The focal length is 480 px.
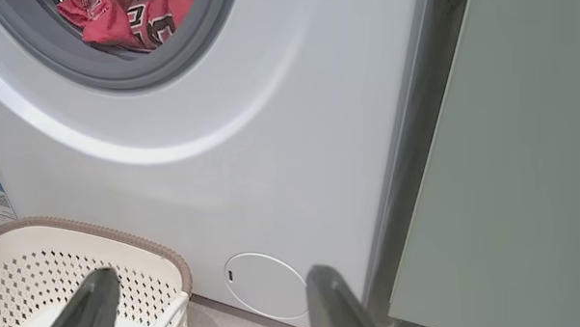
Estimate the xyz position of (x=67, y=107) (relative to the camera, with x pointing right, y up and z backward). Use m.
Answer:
(-0.274, 0.072, -0.570)

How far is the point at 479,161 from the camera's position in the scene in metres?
0.439

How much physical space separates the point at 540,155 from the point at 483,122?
5.3 centimetres

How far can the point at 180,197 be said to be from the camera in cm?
55.7

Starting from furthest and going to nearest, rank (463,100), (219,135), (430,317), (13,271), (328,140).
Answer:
(13,271)
(430,317)
(219,135)
(328,140)
(463,100)

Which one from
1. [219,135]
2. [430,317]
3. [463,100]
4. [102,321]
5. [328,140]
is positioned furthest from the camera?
[430,317]

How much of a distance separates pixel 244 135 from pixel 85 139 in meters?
0.232

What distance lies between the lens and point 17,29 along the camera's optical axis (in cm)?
53.7

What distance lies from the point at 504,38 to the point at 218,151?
0.267 metres

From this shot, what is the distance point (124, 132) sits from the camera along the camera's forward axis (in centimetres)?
55.7

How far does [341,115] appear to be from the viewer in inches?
17.29

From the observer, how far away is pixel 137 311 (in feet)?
2.019

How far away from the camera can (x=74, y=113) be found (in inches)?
22.44

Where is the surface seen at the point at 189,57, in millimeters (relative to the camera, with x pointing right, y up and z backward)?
(-100, 104, -480)

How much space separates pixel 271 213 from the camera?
1.718ft

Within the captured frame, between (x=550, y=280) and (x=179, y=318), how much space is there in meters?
0.362

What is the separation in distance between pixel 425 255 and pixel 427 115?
5.77 inches

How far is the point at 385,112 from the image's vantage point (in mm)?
426

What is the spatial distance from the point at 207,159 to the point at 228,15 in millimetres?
146

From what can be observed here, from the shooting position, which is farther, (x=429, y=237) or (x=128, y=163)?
(x=128, y=163)

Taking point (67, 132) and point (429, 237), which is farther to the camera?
point (67, 132)

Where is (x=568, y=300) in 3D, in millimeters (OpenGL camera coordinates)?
(268, -133, -481)

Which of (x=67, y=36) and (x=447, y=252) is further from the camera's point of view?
(x=67, y=36)
